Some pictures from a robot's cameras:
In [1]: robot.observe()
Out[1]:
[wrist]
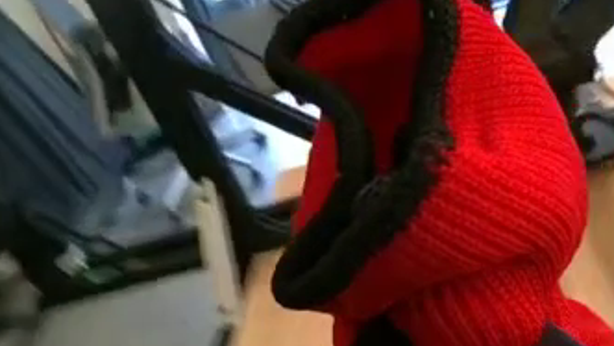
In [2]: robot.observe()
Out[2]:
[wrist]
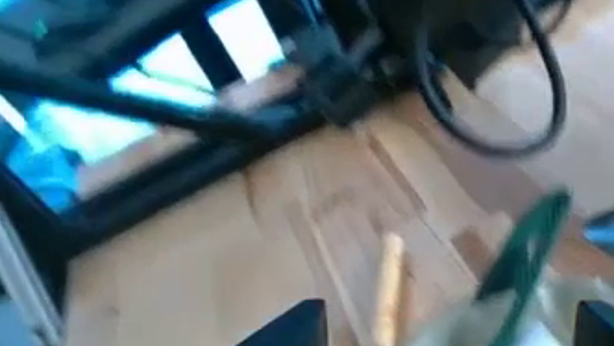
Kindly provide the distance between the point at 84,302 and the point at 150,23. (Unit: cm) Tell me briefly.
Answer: It comes to 49 cm.
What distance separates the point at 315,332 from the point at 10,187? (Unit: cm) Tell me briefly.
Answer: The distance is about 54 cm.
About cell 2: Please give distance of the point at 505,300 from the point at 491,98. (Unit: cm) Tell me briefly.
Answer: About 37 cm, straight-line.
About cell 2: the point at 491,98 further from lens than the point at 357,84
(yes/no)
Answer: Yes.
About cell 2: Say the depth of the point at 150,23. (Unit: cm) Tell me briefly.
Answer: 92 cm or so.
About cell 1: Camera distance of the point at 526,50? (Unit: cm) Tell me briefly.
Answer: 53 cm, roughly.
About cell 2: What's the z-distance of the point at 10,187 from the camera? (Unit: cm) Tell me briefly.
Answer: I'd estimate 57 cm.
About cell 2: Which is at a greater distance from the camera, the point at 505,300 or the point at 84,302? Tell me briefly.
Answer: The farther one is the point at 84,302.
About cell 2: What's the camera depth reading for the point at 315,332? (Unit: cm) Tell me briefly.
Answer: It's roughly 9 cm from the lens.
